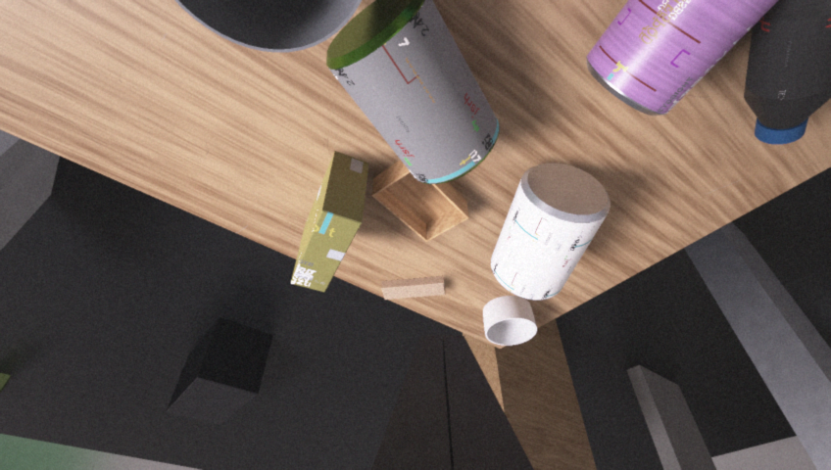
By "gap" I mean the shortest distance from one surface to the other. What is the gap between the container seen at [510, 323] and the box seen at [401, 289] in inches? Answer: About 2.5in
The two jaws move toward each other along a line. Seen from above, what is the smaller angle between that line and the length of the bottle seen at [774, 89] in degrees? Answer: About 66°
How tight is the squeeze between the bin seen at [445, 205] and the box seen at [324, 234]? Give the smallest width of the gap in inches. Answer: About 0.4in
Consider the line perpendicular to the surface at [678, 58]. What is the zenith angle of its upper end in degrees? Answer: About 11°
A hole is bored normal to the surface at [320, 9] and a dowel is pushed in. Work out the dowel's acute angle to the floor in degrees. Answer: About 4°
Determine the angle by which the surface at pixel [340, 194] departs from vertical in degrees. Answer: About 0°
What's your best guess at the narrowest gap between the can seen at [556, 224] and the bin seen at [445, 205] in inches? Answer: About 1.3in
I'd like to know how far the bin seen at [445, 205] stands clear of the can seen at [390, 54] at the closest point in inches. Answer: About 0.3in
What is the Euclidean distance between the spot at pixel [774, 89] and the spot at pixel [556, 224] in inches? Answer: About 6.5in
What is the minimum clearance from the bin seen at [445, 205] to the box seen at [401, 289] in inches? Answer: About 3.3in
